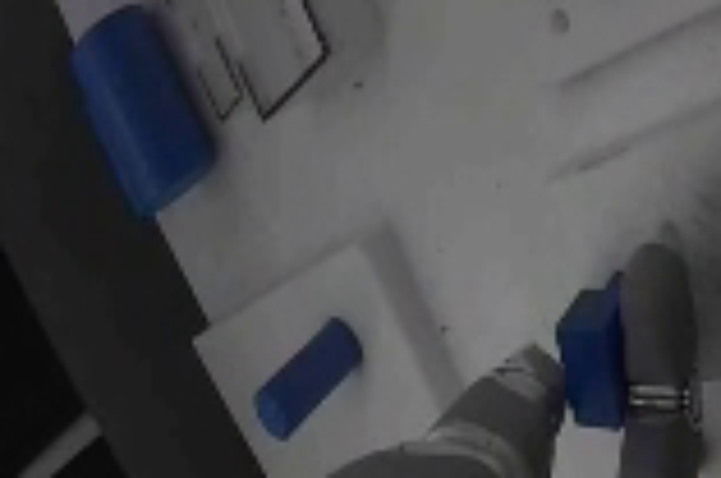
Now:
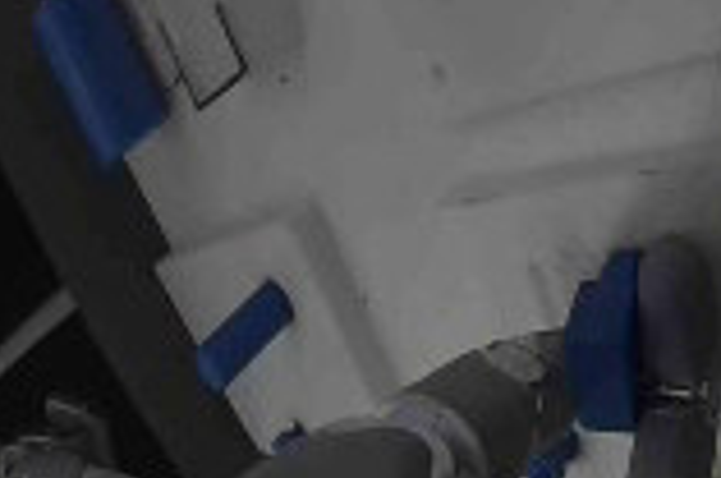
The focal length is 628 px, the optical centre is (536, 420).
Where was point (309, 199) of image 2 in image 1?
[383, 222]
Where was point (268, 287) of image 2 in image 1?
[332, 326]
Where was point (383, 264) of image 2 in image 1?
[471, 279]
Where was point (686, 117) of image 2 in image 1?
out of view
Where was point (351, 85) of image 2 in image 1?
[441, 71]
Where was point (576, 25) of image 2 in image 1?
out of view
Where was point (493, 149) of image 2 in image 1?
[614, 108]
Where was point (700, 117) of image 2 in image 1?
out of view
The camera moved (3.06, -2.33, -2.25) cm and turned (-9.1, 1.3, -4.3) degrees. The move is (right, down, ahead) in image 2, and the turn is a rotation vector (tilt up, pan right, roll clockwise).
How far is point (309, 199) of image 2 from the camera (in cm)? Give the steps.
In image 1: (383, 222)
Lens distortion: too large to triangulate
Depth ≈ 20.6 cm
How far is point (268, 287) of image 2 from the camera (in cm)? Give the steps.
In image 1: (332, 326)
Lens distortion: too large to triangulate
Depth ≈ 22.1 cm
